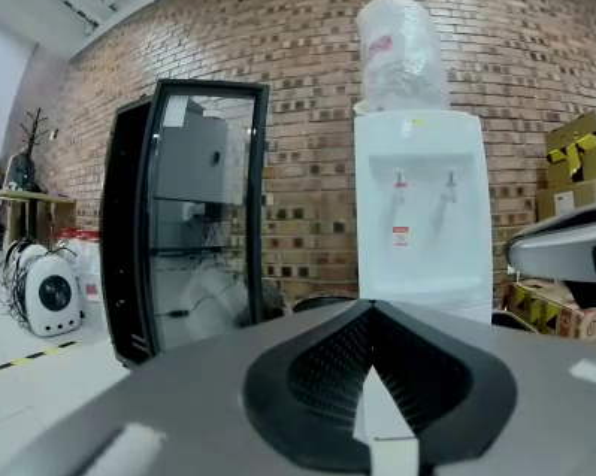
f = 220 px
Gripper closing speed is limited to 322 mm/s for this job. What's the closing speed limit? The closing speed limit is 322 mm/s.
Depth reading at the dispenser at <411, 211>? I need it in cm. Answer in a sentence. The dispenser at <411, 211> lies at roughly 44.2cm from the camera.
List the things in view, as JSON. ["water dispenser", "water bottle", "black-framed cabinet with a glass door", "brick wall", "cardboard boxes", "white device with a dark round panel", "coat rack", "black and yellow floor tape", "gripper"]
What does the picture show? A gripper's view of a room with a brick wall, a water dispenser, a black-framed glass-door cabinet and some cardboard boxes.
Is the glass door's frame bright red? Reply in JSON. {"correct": false, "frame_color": "black"}
